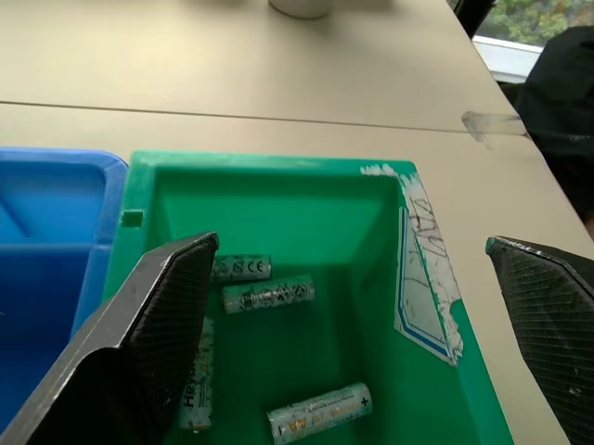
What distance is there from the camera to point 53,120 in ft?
0.849

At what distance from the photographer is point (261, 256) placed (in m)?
0.211

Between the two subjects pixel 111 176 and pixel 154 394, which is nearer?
pixel 154 394

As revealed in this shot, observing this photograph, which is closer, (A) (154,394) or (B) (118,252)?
(A) (154,394)

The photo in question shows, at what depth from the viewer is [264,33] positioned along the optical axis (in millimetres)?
377

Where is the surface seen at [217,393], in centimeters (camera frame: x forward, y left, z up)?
(18.0, 3.7, -8.5)

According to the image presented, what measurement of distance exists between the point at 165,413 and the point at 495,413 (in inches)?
4.19

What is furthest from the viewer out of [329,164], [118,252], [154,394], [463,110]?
[463,110]

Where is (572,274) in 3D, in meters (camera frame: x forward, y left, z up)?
(0.070, -0.054, -0.010)

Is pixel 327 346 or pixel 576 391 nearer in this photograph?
pixel 576 391

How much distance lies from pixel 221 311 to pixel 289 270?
4.7 centimetres

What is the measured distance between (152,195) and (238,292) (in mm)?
76

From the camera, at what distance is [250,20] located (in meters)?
0.387

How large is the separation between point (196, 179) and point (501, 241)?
0.116m

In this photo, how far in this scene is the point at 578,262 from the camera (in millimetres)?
73

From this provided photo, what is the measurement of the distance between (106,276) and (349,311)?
5.41 inches

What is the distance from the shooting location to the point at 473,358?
0.126m

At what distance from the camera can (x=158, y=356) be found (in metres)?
0.064

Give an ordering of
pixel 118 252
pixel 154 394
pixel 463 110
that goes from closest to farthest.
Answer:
1. pixel 154 394
2. pixel 118 252
3. pixel 463 110

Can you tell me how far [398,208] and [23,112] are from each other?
26.5cm

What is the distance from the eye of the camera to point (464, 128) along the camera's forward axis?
0.348 meters

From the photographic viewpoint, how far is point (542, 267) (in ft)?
0.253

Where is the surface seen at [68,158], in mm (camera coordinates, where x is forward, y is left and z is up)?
(161, 99, 28)
